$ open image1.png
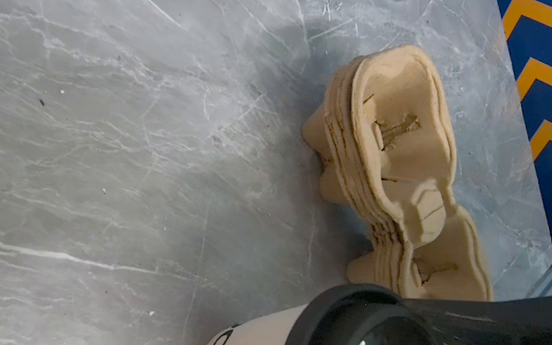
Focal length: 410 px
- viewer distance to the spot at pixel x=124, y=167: 228 mm
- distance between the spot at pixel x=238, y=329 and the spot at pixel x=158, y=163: 103 mm
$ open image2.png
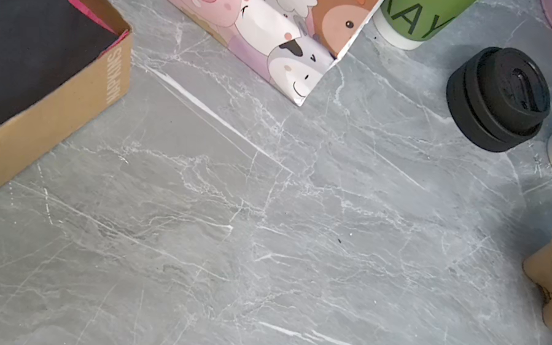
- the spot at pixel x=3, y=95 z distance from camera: 229 mm
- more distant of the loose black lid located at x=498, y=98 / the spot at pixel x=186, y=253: The loose black lid located at x=498, y=98
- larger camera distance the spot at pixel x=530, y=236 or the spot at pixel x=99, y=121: The spot at pixel x=530, y=236
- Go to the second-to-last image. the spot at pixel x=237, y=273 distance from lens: 266 mm
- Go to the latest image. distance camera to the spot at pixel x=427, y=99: 429 mm
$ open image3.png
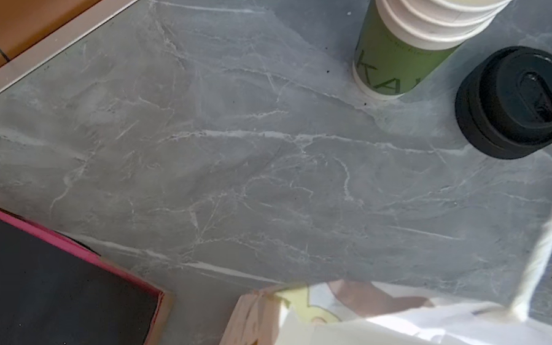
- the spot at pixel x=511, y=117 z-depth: 386 mm
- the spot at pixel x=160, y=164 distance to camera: 383 mm
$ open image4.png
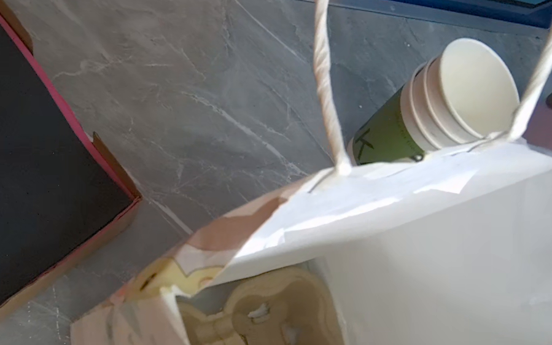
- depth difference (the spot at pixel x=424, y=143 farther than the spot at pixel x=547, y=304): 184 mm
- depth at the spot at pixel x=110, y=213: 297 mm
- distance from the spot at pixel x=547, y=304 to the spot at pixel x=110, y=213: 272 mm
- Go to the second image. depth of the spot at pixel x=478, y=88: 411 mm
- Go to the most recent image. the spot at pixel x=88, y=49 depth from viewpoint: 388 mm
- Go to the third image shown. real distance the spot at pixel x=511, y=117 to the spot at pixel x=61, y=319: 402 mm
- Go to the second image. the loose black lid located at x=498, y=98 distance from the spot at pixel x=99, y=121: 338 mm
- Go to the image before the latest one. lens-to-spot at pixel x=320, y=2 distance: 449 mm
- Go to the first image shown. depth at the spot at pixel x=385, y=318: 163 mm
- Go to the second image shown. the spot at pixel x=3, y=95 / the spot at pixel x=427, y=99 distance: 358 mm
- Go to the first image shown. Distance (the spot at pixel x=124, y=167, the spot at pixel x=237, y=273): 96 mm
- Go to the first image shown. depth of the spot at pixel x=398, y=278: 277 mm
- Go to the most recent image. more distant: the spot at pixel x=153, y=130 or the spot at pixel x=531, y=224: The spot at pixel x=153, y=130
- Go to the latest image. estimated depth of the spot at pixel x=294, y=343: 353 mm
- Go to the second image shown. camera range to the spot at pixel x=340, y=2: 282 mm
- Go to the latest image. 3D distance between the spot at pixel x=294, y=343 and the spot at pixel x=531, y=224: 209 mm
